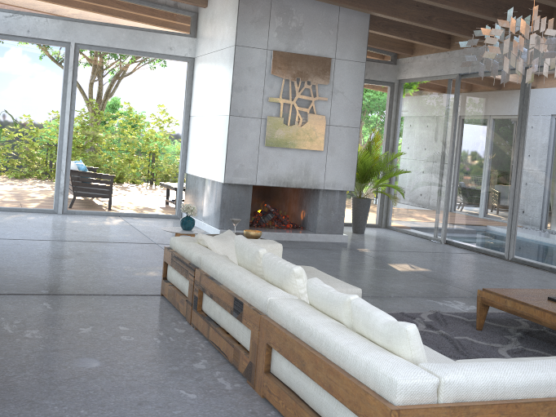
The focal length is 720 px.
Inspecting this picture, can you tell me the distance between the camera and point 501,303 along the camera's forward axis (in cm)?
566

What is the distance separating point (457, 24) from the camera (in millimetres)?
10434

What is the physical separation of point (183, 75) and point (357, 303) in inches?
354

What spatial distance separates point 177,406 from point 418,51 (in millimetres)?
10048

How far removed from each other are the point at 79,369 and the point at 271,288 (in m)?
1.18

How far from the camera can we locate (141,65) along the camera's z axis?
11527mm

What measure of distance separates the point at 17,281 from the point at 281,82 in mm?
5170

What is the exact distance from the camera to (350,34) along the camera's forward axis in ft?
34.4

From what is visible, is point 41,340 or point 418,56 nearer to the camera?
point 41,340

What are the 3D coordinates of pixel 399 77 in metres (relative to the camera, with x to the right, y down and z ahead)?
(2.22, -2.39, 13.12)

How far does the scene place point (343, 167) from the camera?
1069 centimetres

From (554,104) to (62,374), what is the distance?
7.90m

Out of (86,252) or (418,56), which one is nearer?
(86,252)

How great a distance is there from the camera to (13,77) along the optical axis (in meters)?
10.8

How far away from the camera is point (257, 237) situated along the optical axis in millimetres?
6750

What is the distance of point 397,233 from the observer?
12.7 meters

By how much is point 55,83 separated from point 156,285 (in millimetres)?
5712

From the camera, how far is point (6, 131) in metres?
10.9

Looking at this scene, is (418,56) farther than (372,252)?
Yes

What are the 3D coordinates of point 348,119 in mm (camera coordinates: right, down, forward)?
(1038, -1310, 10627)

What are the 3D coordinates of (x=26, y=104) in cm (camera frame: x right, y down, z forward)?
(-387, -159, 1095)

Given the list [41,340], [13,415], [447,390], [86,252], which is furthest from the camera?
[86,252]

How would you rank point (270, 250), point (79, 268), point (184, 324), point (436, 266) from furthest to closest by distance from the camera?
point (436, 266) → point (79, 268) → point (270, 250) → point (184, 324)
